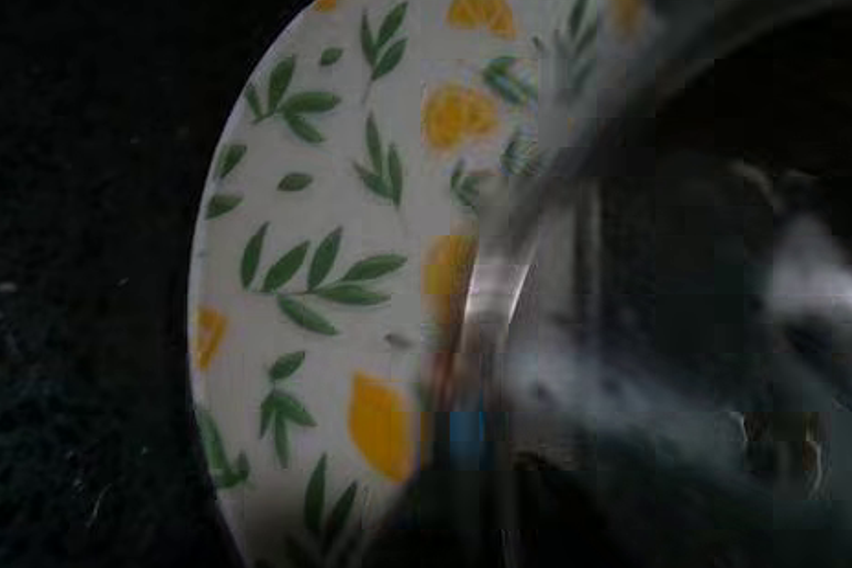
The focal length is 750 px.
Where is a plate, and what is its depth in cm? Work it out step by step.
Position in the image: (397, 102)
Opposite edges: (208, 173), (448, 304)
Span in the image = √((448 − 208)² + (304 − 173)²) = 273 px
True span ≈ 4.5 cm
Depth = focal length × true span ÷ span in the image = 750 × 4.5 ÷ 273 = 12.4 cm
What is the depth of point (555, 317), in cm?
12.2
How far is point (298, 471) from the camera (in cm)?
12.0
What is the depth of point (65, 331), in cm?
11.2
